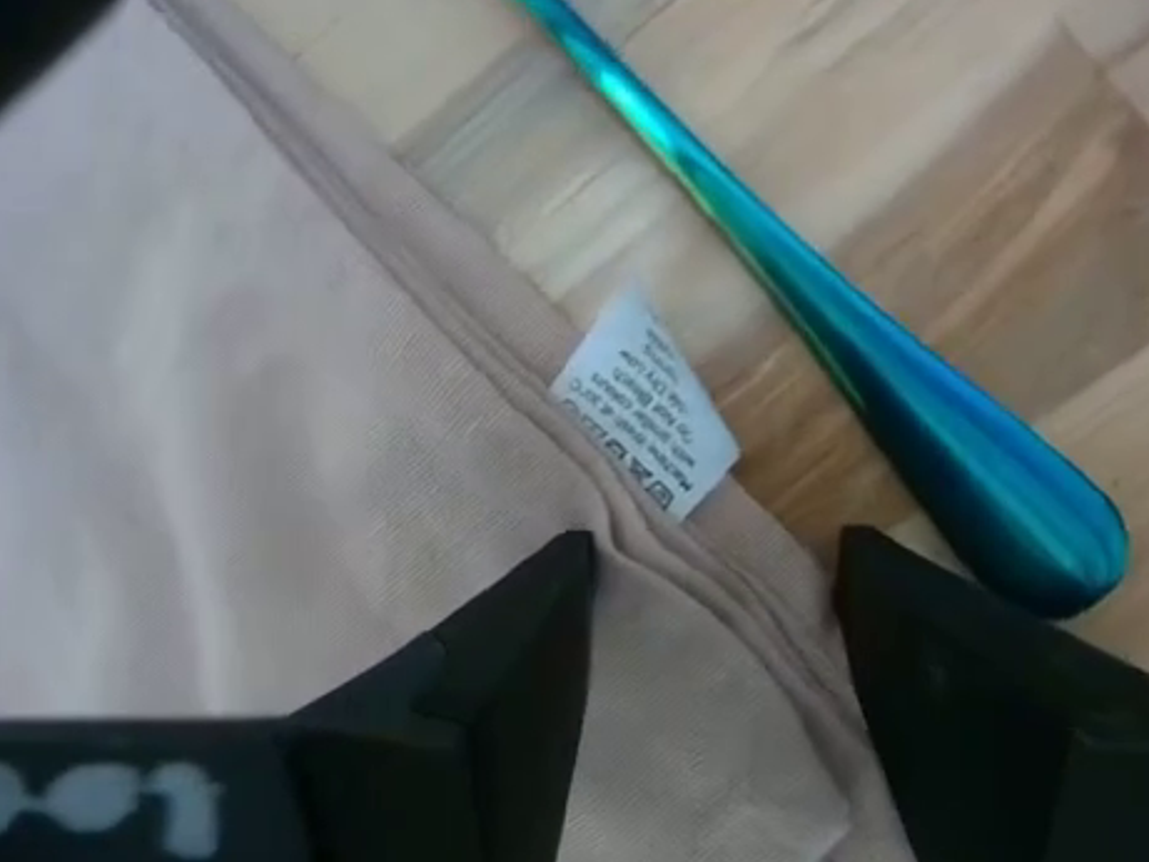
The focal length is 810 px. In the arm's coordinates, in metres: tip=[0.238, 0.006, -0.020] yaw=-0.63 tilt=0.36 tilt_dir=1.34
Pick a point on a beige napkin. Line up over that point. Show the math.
Beige napkin: pixel (145, 422)
Spot straight below the gripper: (725, 568)
Offset right in the picture ≈ -0.086 m
Offset up in the picture ≈ 0.019 m
Picture right, in the arm's axes = (cos(yaw), sin(yaw)) = (cos(-0.63), sin(-0.63)) = (0.808, -0.589)
Picture up, in the arm's axes = (-sin(yaw), cos(yaw)) = (0.589, 0.808)
Move = offset right · picture right + offset up · picture up = -0.086 · (0.808, -0.589) + 0.019 · (0.589, 0.808) = (-0.058, 0.066) m
Target = tip + move = (0.238, 0.006) + (-0.058, 0.066) = (0.180, 0.072) m
Length of the move = √((-0.058)² + 0.066²) = 0.088 m
Lined up before the move (within 0.02 m)? 0.088 ≥ 0.02, so no
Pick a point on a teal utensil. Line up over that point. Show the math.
Teal utensil: pixel (846, 322)
Spot straight below the gripper: (725, 568)
Offset right in the picture ≈ 0.015 m
Offset up in the picture ≈ 0.032 m
Picture right, in the arm's axes = (cos(yaw), sin(yaw)) = (cos(-0.63), sin(-0.63)) = (0.808, -0.589)
Picture up, in the arm's axes = (-sin(yaw), cos(yaw)) = (0.589, 0.808)
Move = offset right · picture right + offset up · picture up = 0.015 · (0.808, -0.589) + 0.032 · (0.589, 0.808) = (0.031, 0.017) m
Target = tip + move = (0.238, 0.006) + (0.031, 0.017) = (0.269, 0.023) m
Length of the move = √(0.031² + 0.017²) = 0.035 m
Lined up before the move (within 0.02 m)? 0.035 ≥ 0.02, so no
